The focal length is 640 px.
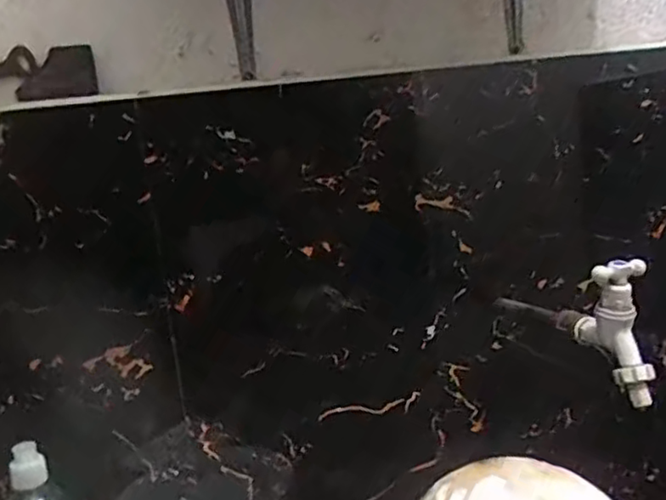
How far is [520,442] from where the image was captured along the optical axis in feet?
2.68

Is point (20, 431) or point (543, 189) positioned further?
point (543, 189)

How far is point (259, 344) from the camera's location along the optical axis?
744mm

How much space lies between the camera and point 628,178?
813 millimetres

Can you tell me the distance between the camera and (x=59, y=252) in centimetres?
68.8

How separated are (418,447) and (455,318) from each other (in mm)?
166

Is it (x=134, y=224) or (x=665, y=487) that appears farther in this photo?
(x=665, y=487)

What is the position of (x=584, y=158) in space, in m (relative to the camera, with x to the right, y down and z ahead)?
(0.315, -0.114, 0.798)

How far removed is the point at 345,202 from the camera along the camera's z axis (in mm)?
738

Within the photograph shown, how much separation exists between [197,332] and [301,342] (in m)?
0.12

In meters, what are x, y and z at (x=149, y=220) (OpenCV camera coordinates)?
(-0.203, -0.032, 0.702)

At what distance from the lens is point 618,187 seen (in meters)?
0.81

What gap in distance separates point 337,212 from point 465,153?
17.0 cm

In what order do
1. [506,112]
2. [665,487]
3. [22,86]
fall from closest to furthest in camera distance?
1. [22,86]
2. [506,112]
3. [665,487]

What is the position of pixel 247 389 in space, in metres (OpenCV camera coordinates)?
(-0.100, 0.163, 0.747)

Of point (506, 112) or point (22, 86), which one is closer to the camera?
point (22, 86)

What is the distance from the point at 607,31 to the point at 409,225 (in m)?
0.38

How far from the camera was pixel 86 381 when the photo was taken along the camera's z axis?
27.99 inches

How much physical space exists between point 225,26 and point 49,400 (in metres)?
0.46

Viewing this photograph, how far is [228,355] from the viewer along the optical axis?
738 mm

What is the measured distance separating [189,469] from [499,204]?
0.48m

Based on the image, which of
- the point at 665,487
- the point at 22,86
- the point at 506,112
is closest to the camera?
the point at 22,86

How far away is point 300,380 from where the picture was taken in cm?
75.9
